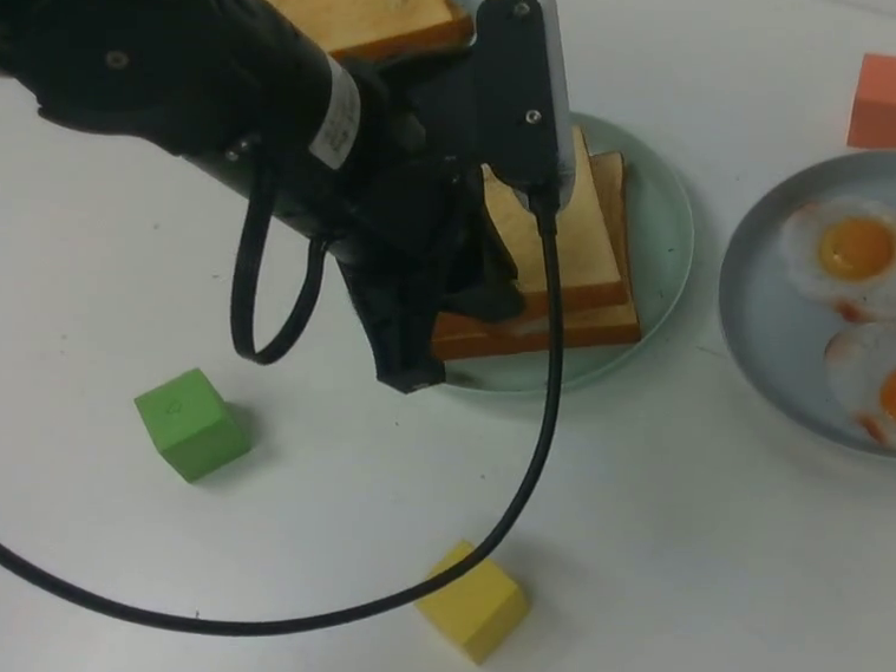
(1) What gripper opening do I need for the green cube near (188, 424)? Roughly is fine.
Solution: Around 4 cm, I'd say.
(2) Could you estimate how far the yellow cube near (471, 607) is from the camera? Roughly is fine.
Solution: Roughly 45 cm from the viewpoint.
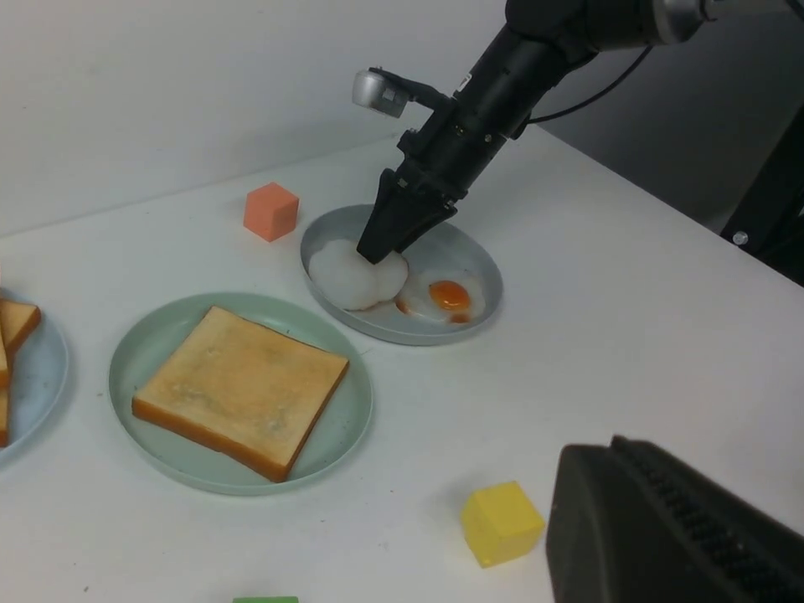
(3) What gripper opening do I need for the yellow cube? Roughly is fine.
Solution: Around 5 cm, I'd say.
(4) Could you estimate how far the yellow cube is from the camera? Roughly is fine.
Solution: Roughly 47 cm from the viewpoint.
